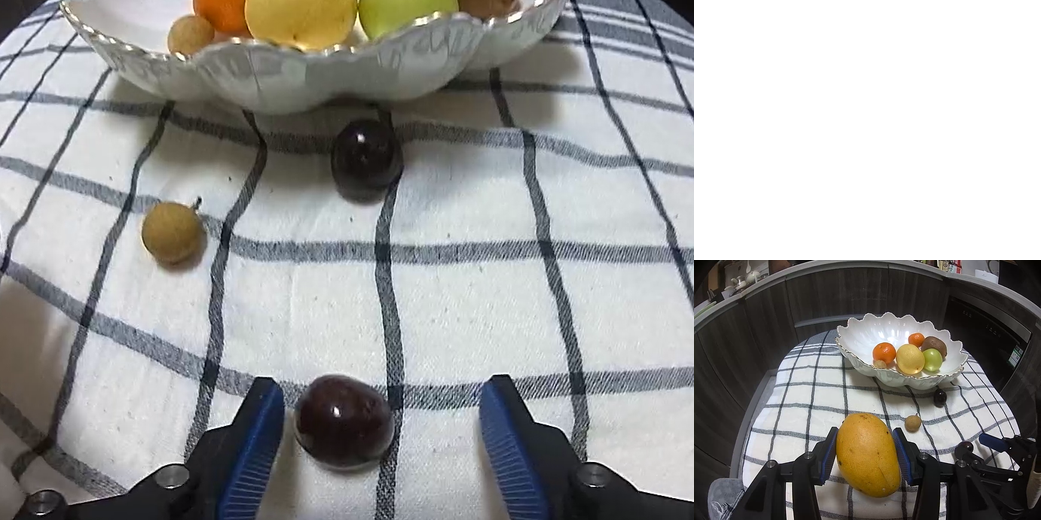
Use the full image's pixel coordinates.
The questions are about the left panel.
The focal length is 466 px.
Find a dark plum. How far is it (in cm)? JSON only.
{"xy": [345, 422], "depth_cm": 11.4}
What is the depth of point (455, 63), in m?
0.157
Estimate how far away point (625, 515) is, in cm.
6.3
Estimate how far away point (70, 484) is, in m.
0.113
